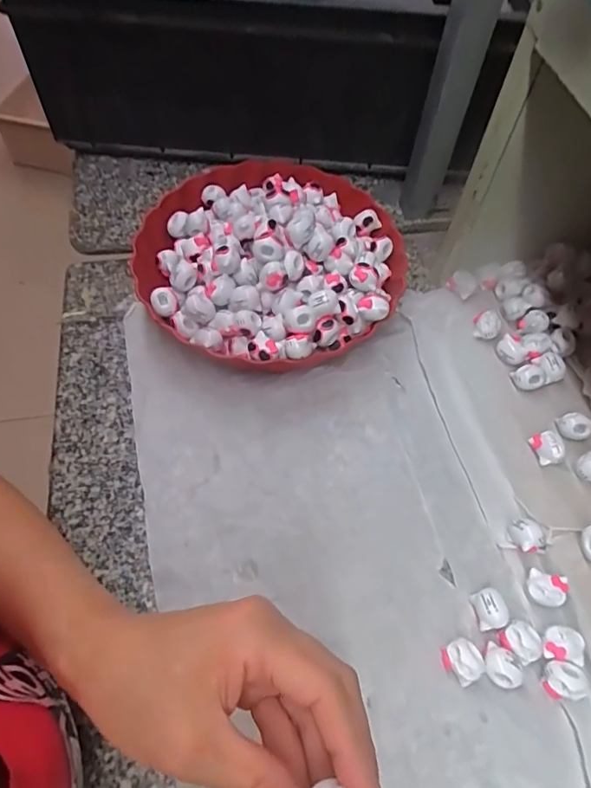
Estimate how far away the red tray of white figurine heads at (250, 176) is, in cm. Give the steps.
Edges: (130, 266), (409, 266)
Real span: about 26.3 cm
Apparent span = 409 - 130 = 279 px
Focal length: about 510 px
Distance from the camera = focal length * real span / apparent span = 510 * 26.3 / 279 = 48.1 cm
